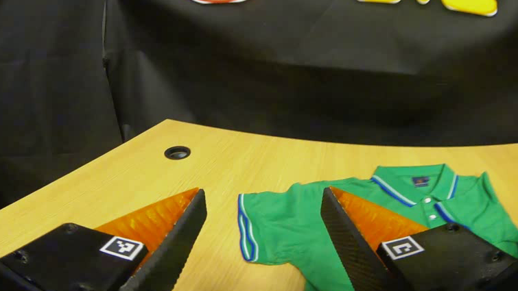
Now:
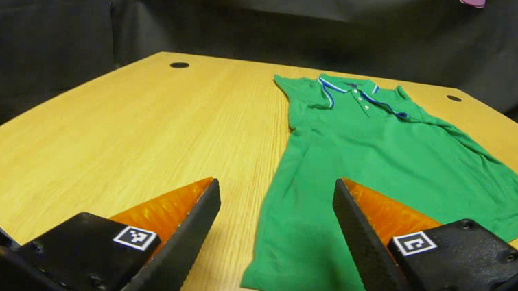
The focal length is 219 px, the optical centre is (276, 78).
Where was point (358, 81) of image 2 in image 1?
[431, 171]
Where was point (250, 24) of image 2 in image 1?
[276, 85]
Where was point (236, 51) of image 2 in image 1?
[260, 120]
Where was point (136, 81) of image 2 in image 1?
[114, 182]
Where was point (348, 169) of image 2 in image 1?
out of view
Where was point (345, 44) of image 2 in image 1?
[414, 108]
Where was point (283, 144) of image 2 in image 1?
out of view
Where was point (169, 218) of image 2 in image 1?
on the gripper
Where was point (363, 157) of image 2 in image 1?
out of view
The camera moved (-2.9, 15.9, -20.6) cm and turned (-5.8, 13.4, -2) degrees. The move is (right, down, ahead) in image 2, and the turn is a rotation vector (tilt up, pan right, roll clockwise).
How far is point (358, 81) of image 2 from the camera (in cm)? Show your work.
Match in image 1: (431, 171)
Lens distortion: too large to triangulate
Depth ≈ 57.3 cm
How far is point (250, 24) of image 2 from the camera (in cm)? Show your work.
Match in image 1: (276, 85)
Lens distortion: too large to triangulate
Depth ≈ 67.1 cm
